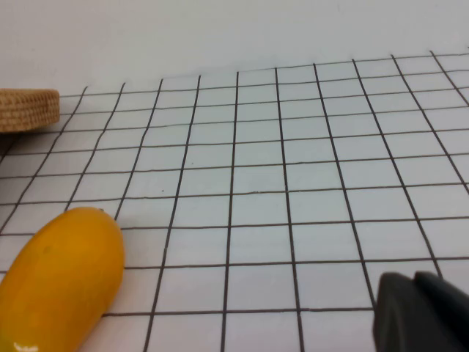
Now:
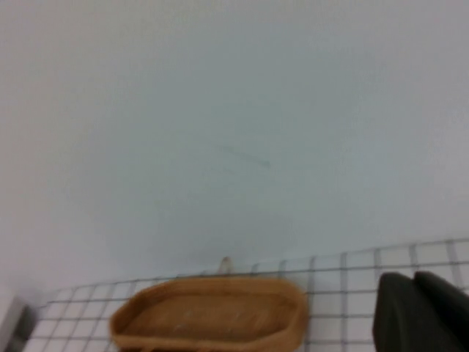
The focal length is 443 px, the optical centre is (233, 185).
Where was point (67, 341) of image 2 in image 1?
out of view
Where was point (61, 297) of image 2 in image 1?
out of view
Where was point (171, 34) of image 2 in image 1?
out of view
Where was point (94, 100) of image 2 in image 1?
out of view
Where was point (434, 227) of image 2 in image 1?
[259, 37]
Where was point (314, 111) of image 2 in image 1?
out of view
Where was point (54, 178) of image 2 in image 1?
out of view
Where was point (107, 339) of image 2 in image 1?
out of view
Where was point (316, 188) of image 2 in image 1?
out of view
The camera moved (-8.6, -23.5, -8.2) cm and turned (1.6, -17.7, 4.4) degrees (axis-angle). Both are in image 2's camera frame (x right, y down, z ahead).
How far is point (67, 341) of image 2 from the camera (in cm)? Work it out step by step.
Same point in image 1: out of view, so can't triangulate
Depth ≈ 73.7 cm
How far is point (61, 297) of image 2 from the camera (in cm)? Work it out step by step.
Same point in image 1: out of view, so can't triangulate
Depth ≈ 82.1 cm
